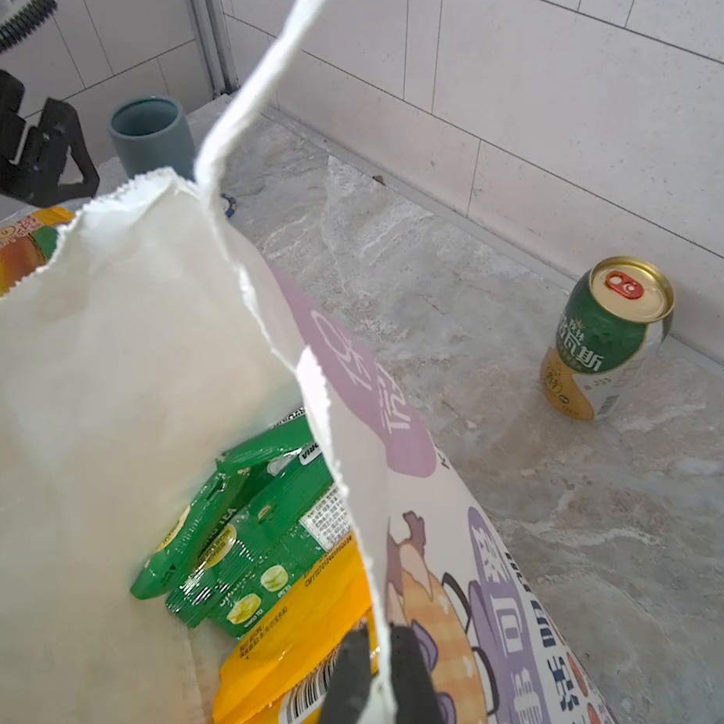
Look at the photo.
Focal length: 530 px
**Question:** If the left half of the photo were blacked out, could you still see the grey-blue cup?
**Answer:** No

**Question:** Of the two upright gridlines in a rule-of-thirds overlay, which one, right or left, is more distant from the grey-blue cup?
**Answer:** Right

